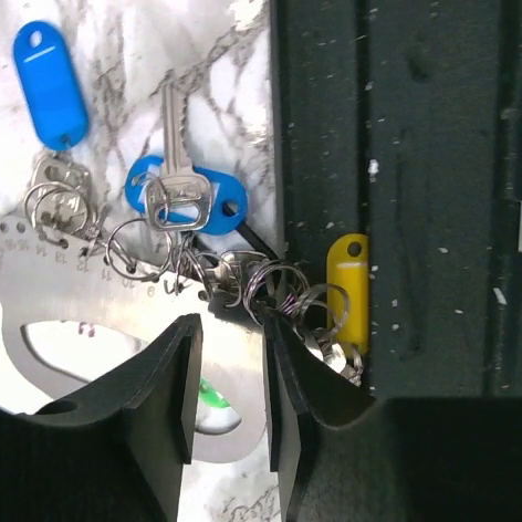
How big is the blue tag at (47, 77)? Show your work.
Actual span: about 4.8 cm
Endpoints: (30, 22), (69, 147)
Span in pixels = sqrt((69 - 30)^2 + (147 - 22)^2) = 131 px
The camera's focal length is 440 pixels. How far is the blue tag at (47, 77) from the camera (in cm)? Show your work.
Distance = focal length * actual span / span in pixels = 440 * 4.8 / 131 = 16.1 cm
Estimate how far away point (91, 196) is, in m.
0.172
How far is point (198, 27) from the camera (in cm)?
14.9
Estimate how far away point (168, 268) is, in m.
0.168
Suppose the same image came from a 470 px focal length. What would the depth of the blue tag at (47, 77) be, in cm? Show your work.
Distance = focal length * actual span / span in pixels = 470 * 4.8 / 131 = 17.2 cm
